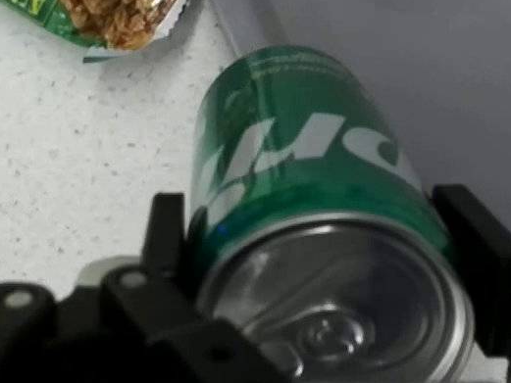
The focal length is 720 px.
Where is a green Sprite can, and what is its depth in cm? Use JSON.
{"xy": [316, 231], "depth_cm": 13.4}
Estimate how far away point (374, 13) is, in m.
0.266
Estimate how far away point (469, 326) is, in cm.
13.7
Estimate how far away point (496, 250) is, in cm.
13.3
